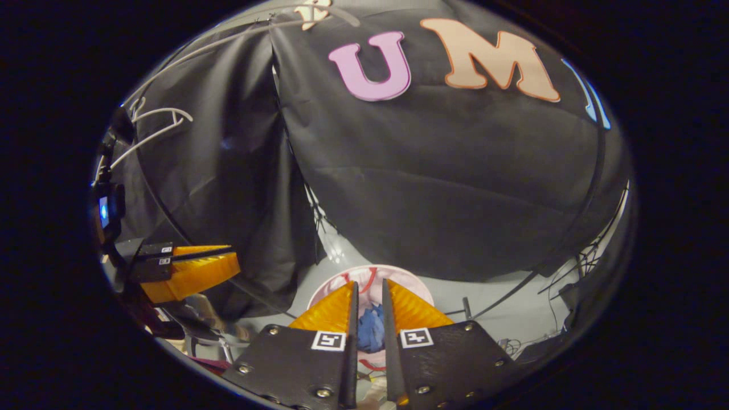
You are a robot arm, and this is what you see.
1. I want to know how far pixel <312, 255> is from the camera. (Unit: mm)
Roughly 935 mm from the viewpoint.
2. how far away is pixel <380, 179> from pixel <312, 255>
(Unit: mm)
Approximately 609 mm.
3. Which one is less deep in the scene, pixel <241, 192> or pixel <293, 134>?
Pixel <241, 192> is the nearer one.
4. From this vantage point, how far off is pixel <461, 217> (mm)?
Around 550 mm.
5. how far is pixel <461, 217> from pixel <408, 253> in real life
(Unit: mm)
Straight line: 319 mm.
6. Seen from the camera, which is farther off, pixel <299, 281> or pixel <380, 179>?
The more distant is pixel <299, 281>.
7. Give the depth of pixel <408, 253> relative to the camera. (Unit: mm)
Somewhere near 771 mm.
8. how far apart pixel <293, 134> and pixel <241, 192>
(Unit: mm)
About 360 mm, straight-line.
